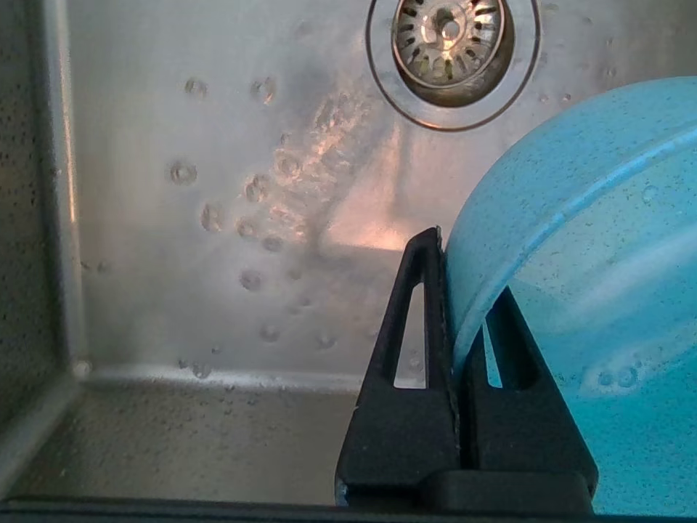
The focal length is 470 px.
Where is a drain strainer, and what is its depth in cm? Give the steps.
Position in the image: (452, 33)
Endpoints: (393, 53), (510, 53)
Apparent size = 510 - 393 = 117 px
Physical size ~ 8.3 cm
Distance from the camera = focal length * physical size / apparent size = 470 * 8.3 / 117 = 33.3 cm
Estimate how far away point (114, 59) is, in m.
0.29
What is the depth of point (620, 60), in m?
0.34
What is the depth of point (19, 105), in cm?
26.8
